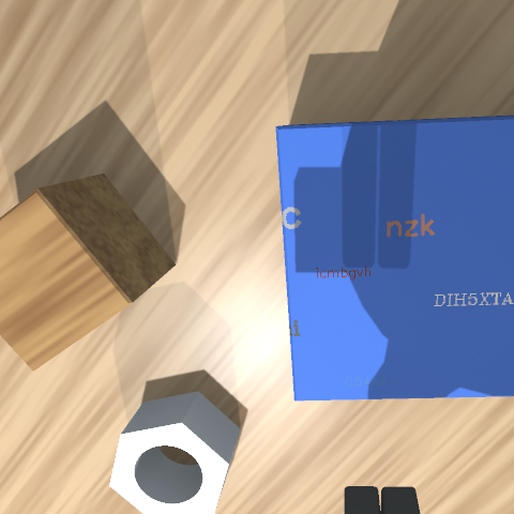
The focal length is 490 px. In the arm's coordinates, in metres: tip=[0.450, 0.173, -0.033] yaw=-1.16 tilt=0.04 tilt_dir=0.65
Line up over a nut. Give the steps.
Nut: pixel (167, 477)
Where the gripper would land: (367, 381)
Gap right in the image ≈ -0.076 m
Gap up in the image ≈ -0.037 m
Image right, in the arm's axes = (cos(yaw), sin(yaw)) = (cos(-1.16), sin(-1.16)) = (0.399, -0.917)
Image up, in the arm's axes = (-sin(yaw), cos(yaw)) = (0.917, 0.399)
Move = gap right * image right + gap up * image up = -0.076 * (0.399, -0.917) + (-0.037) * (0.917, 0.399) = (-0.064, 0.055) m
New position = tip + move = (0.450, 0.173) + (-0.064, 0.055) = (0.386, 0.228) m
Distance to move = sqrt((-0.064)^2 + 0.055^2) = 0.084 m
Lined up already (within 0.02 m)? 0.084 >= 0.02, so no
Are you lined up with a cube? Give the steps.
Cube: pixel (65, 266)
Where the gripper would land: (367, 381)
Gap right in the image ≈ -0.084 m
Gap up in the image ≈ 0.056 m
Image right, in the arm's axes = (cos(yaw), sin(yaw)) = (cos(-1.16), sin(-1.16)) = (0.399, -0.917)
Image up, in the arm's axes = (-sin(yaw), cos(yaw)) = (0.917, 0.399)
Move = gap right * image right + gap up * image up = -0.084 * (0.399, -0.917) + 0.056 * (0.917, 0.399) = (0.018, 0.099) m
New position = tip + move = (0.450, 0.173) + (0.018, 0.099) = (0.468, 0.272) m
Distance to move = sqrt(0.018^2 + 0.099^2) = 0.101 m
Lined up (within 0.02 m)? 0.101 >= 0.02, so no
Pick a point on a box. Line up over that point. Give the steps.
Box: pixel (440, 254)
Where the gripper would land: (367, 381)
Gap right in the image ≈ 0.018 m
Gap up in the image ≈ 0.058 m
Image right, in the arm's axes = (cos(yaw), sin(yaw)) = (cos(-1.16), sin(-1.16)) = (0.399, -0.917)
Image up, in the arm's axes = (-sin(yaw), cos(yaw)) = (0.917, 0.399)
Move = gap right * image right + gap up * image up = 0.018 * (0.399, -0.917) + 0.058 * (0.917, 0.399) = (0.060, 0.007) m
New position = tip + move = (0.450, 0.173) + (0.060, 0.007) = (0.510, 0.180) m
Distance to move = sqrt(0.060^2 + 0.007^2) = 0.060 m
Lined up already (within 0.02 m)? 0.060 >= 0.02, so no
